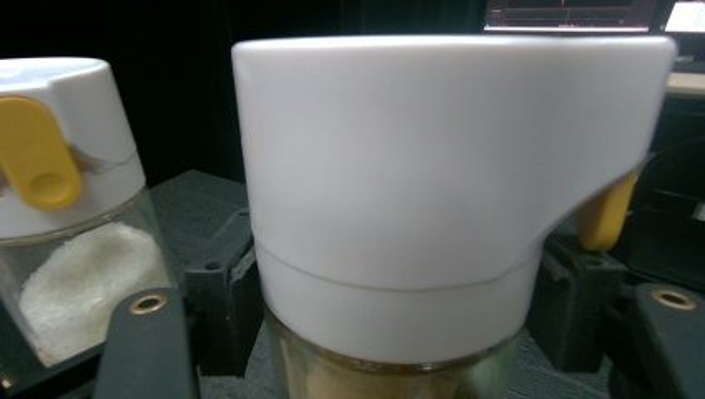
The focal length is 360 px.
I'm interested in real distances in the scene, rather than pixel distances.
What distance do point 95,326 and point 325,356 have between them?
4.60 inches

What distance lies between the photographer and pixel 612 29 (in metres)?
1.223

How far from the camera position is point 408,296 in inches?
2.21

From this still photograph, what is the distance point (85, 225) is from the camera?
0.124 m

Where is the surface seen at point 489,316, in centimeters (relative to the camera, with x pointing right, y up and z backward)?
(2.4, -2.0, -6.2)

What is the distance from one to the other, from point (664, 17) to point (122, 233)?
5.368 ft

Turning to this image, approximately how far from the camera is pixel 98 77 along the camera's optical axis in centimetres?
11.9

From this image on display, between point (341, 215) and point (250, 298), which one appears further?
point (250, 298)

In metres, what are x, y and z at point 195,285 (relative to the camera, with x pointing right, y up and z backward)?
(-0.030, -0.016, -0.068)

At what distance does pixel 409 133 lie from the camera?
0.046 meters

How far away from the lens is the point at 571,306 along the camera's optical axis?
6.8 cm

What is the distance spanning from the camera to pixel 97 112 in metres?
0.119

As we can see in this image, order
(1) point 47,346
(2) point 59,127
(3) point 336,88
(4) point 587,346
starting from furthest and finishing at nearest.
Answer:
1. (1) point 47,346
2. (2) point 59,127
3. (4) point 587,346
4. (3) point 336,88

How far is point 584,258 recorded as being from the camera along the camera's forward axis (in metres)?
0.069

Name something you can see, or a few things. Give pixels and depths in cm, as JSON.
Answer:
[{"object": "jar", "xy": [433, 216], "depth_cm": 5.0}]

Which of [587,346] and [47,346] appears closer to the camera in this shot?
[587,346]

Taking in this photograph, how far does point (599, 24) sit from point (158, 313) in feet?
5.220

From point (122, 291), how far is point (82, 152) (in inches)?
2.26
